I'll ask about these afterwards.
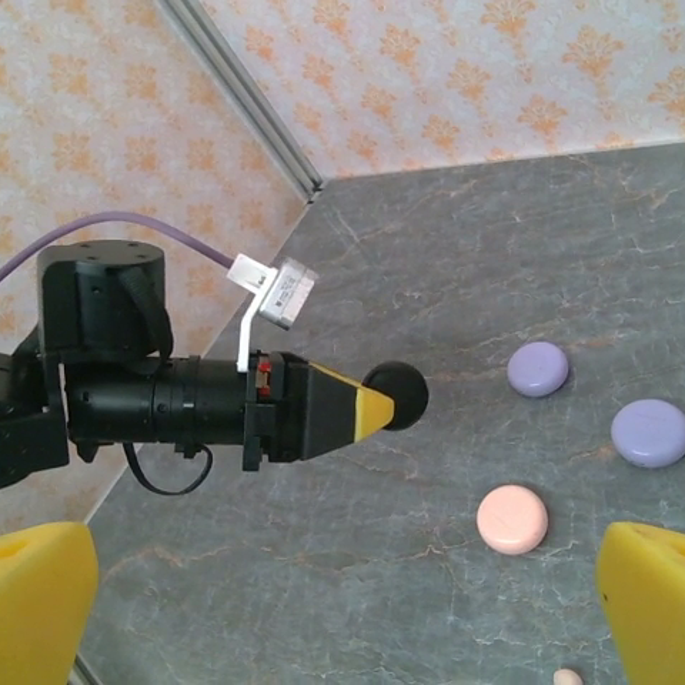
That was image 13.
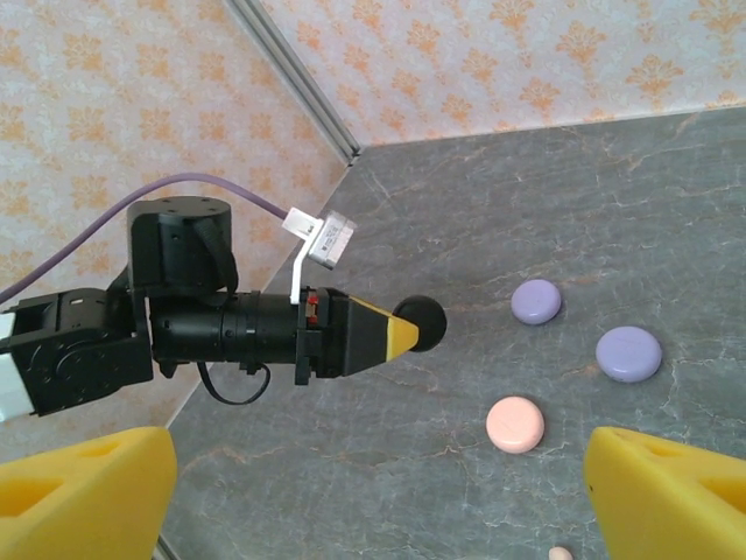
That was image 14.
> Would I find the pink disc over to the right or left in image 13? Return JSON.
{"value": "right"}
